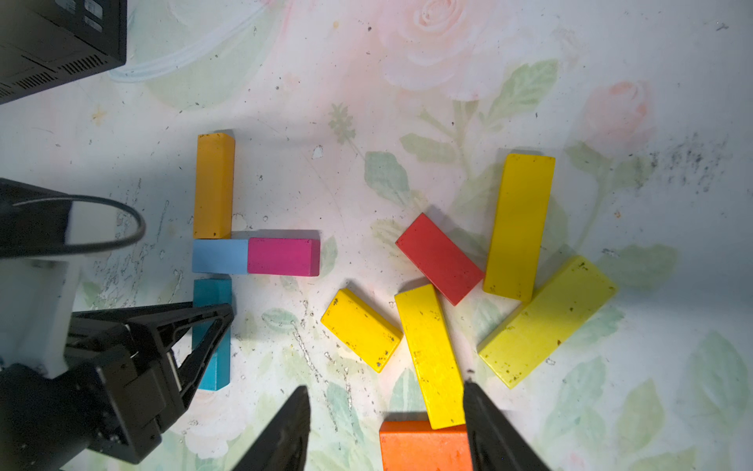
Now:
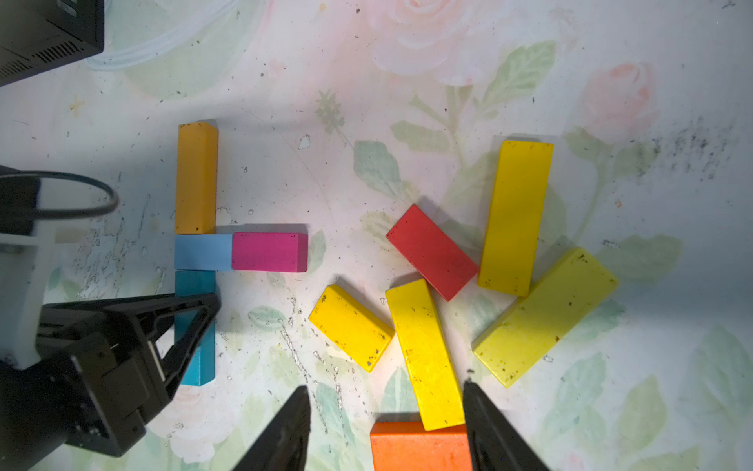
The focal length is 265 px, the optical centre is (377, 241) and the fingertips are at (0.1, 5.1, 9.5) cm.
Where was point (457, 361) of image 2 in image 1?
[462, 363]
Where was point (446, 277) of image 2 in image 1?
[452, 282]
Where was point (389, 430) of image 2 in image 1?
[397, 428]
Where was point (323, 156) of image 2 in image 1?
[335, 166]
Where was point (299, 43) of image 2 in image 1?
[313, 59]
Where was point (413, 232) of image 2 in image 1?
[421, 239]
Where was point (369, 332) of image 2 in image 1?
[379, 334]
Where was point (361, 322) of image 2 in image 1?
[371, 325]
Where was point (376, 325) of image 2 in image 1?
[385, 327]
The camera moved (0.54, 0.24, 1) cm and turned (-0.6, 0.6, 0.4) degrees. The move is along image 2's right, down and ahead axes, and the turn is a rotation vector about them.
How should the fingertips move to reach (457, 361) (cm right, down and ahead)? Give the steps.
In image 1: (462, 363)
Lens distortion: small
Corrected for the turn = (462, 363) rotated by (0.6, -0.6, -0.4) degrees = (459, 359)
Shift in x = 459 - 457 = 2 px, too small to triangulate
Depth by eye ≈ 18.5 cm
Right of the camera ≈ 5.6 cm
Down from the camera ≈ 7.8 cm
Offset = (right, down, depth) - fingertips = (5.6, 7.8, 18.5) - (0.1, 5.1, 9.5) = (5.5, 2.7, 9.0) cm
Would closing now pinch that exact spot? no
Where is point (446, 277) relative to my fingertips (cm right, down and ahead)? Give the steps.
In image 1: (452, 282)
Lens distortion: small
Corrected for the turn = (452, 282) rotated by (0.6, -0.6, -0.4) degrees = (449, 279)
Shift in x = 449 - 446 = 3 px, too small to triangulate
Depth by eye ≈ 17.5 cm
Right of the camera ≈ 4.5 cm
Down from the camera ≈ 2.2 cm
Offset = (right, down, depth) - fingertips = (4.5, 2.2, 17.5) - (0.1, 5.1, 9.5) = (4.4, -2.9, 8.0) cm
Would closing now pinch that exact spot? no
